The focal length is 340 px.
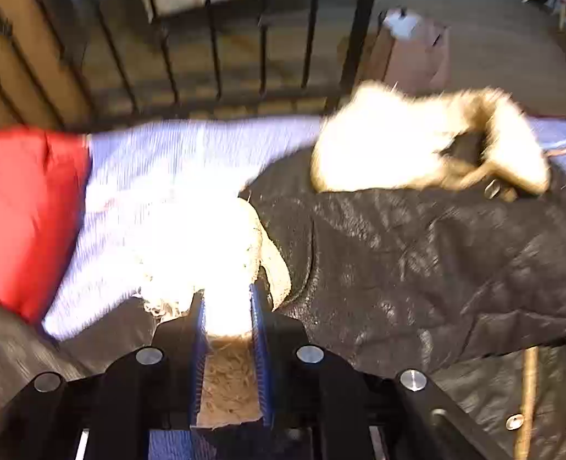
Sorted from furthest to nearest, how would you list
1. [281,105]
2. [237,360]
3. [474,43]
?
[474,43] → [281,105] → [237,360]

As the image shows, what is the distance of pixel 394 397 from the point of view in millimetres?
69

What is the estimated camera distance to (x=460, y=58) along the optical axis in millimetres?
1240

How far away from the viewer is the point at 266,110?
98.6 centimetres

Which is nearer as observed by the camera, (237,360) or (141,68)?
(237,360)

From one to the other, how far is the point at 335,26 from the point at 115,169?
1.29 meters

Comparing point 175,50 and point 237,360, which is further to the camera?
point 175,50

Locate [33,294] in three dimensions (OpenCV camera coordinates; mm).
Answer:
(-206, 60, 224)

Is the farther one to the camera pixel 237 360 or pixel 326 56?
pixel 326 56

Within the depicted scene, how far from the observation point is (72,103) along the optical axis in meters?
0.74

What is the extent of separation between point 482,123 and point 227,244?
35.3 centimetres

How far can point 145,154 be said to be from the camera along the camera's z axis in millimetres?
333

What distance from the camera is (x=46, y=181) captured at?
226 mm

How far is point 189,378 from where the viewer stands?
7.2cm

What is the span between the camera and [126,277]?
0.27 metres

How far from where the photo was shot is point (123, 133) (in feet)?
1.13

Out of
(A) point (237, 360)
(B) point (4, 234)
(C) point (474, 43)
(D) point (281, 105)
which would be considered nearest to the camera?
(A) point (237, 360)

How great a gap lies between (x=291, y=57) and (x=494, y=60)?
1.07 meters

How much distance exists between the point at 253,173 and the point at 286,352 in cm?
26.2

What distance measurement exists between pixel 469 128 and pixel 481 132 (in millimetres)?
16

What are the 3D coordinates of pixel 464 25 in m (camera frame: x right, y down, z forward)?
(1.040, -1.053, 1.385)

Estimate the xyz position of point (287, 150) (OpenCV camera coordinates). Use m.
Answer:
(0.005, -0.082, 0.342)

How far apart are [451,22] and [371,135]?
1.71 meters
